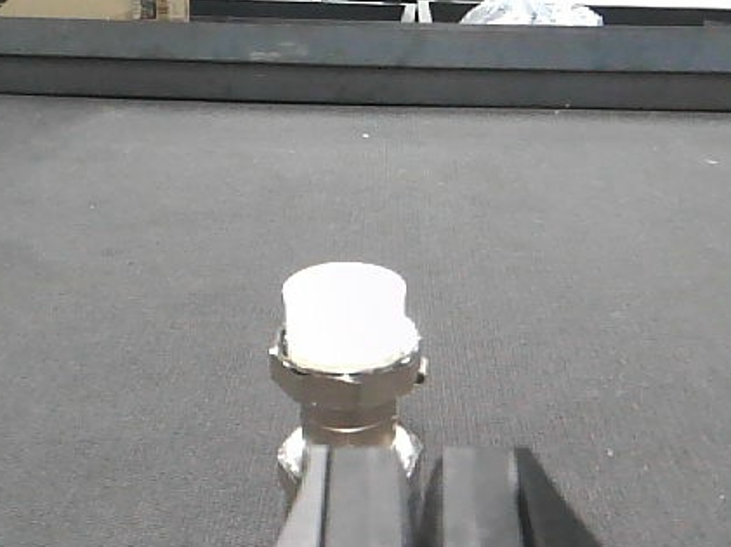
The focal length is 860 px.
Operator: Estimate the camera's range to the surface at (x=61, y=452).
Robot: The range from the camera to the surface at (x=61, y=452) is 0.375 metres.
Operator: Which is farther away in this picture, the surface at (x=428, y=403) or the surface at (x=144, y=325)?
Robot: Depth comparison of the surface at (x=428, y=403) and the surface at (x=144, y=325): the farther is the surface at (x=144, y=325).
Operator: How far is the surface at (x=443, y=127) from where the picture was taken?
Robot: Seen from the camera, the surface at (x=443, y=127) lies at a depth of 0.825 metres.
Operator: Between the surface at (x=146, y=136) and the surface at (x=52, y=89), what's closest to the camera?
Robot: In the comparison between the surface at (x=146, y=136) and the surface at (x=52, y=89), the closer to the camera is the surface at (x=146, y=136).
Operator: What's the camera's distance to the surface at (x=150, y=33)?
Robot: The surface at (x=150, y=33) sits 0.877 metres from the camera.
